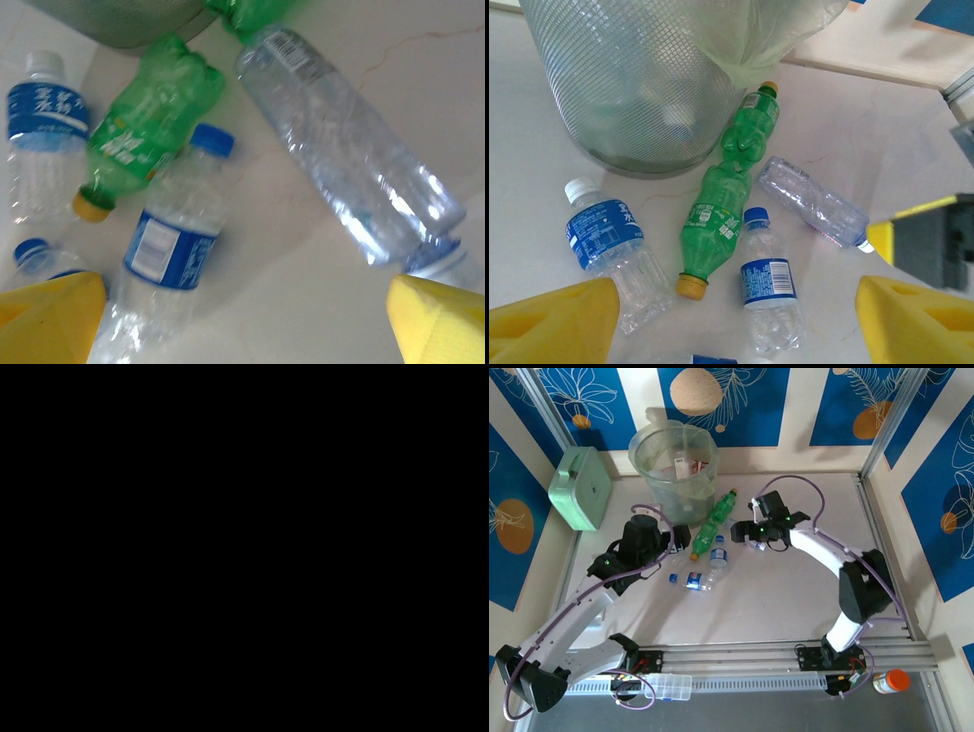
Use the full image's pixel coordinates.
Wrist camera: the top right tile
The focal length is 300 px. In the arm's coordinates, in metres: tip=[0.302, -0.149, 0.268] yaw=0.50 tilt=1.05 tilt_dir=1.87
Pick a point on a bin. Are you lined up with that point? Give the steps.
Bin: at (633, 84)
Where the gripper would land, going straight down: (654, 345)
Gap right in the image ≈ -0.056 m
Gap up in the image ≈ 0.167 m
Image right, in the arm's axes = (cos(yaw), sin(yaw)) = (cos(0.50), sin(0.50)) = (0.878, 0.479)
Image up, in the arm's axes = (-sin(yaw), cos(yaw)) = (-0.479, 0.878)
Move = gap right × image right + gap up × image up = -0.056 × (0.878, 0.479) + 0.167 × (-0.479, 0.878) = (-0.129, 0.120) m
Target = tip + move = (0.302, -0.149) + (-0.129, 0.120) = (0.173, -0.029) m
Distance to move = √((-0.129)² + 0.120²) = 0.176 m
Lined up (within 0.02 m)? 0.176 ≥ 0.02, so no
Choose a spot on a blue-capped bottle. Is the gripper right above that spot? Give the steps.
Blue-capped bottle: at (765, 285)
Where the gripper would land, going straight down: (654, 345)
Gap right in the image ≈ 0.099 m
Gap up in the image ≈ 0.052 m
Image right, in the arm's axes = (cos(yaw), sin(yaw)) = (cos(0.50), sin(0.50)) = (0.878, 0.479)
Image up, in the arm's axes = (-sin(yaw), cos(yaw)) = (-0.479, 0.878)
Move = gap right × image right + gap up × image up = 0.099 × (0.878, 0.479) + 0.052 × (-0.479, 0.878) = (0.062, 0.093) m
Target = tip + move = (0.302, -0.149) + (0.062, 0.093) = (0.364, -0.056) m
Distance to move = √(0.062² + 0.093²) = 0.112 m
Lined up (within 0.02 m)? 0.112 ≥ 0.02, so no
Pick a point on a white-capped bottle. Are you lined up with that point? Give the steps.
White-capped bottle: at (611, 243)
Where the gripper would land, going straight down: (654, 345)
Gap right in the image ≈ -0.055 m
Gap up in the image ≈ 0.077 m
Image right, in the arm's axes = (cos(yaw), sin(yaw)) = (cos(0.50), sin(0.50)) = (0.878, 0.479)
Image up, in the arm's axes = (-sin(yaw), cos(yaw)) = (-0.479, 0.878)
Move = gap right × image right + gap up × image up = -0.055 × (0.878, 0.479) + 0.077 × (-0.479, 0.878) = (-0.085, 0.041) m
Target = tip + move = (0.302, -0.149) + (-0.085, 0.041) = (0.217, -0.108) m
Distance to move = √((-0.085)² + 0.041²) = 0.094 m
Lined up (within 0.02 m)? 0.094 ≥ 0.02, so no
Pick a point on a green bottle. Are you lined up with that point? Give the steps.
Green bottle: at (712, 216)
Where the gripper would land, going straight down: (654, 345)
Gap right in the image ≈ 0.039 m
Gap up in the image ≈ 0.117 m
Image right, in the arm's axes = (cos(yaw), sin(yaw)) = (cos(0.50), sin(0.50)) = (0.878, 0.479)
Image up, in the arm's axes = (-sin(yaw), cos(yaw)) = (-0.479, 0.878)
Move = gap right × image right + gap up × image up = 0.039 × (0.878, 0.479) + 0.117 × (-0.479, 0.878) = (-0.022, 0.121) m
Target = tip + move = (0.302, -0.149) + (-0.022, 0.121) = (0.280, -0.028) m
Distance to move = √((-0.022)² + 0.121²) = 0.123 m
Lined up (within 0.02 m)? 0.123 ≥ 0.02, so no
